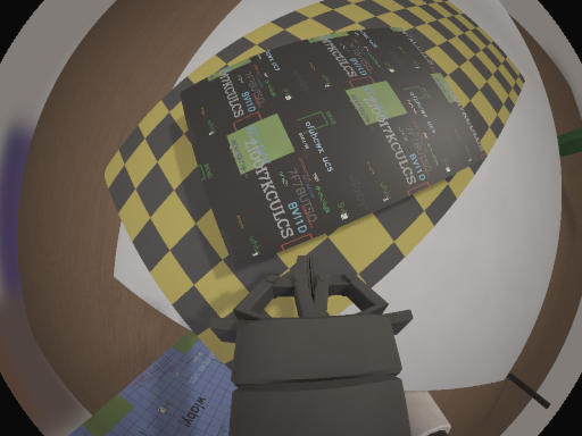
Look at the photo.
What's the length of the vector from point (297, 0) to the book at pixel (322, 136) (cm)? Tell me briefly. Estimated: 24.4 cm.
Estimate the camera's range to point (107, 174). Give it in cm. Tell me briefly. Approximately 17.8 cm.
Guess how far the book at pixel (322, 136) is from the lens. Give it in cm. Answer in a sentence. I'd say 12.9 cm.
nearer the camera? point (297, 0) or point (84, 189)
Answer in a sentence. Point (297, 0) is closer.
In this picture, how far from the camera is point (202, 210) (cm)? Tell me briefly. 16.6 cm or so.
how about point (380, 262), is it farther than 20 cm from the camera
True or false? False.
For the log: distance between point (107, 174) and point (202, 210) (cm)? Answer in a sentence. I'd say 15.9 cm.
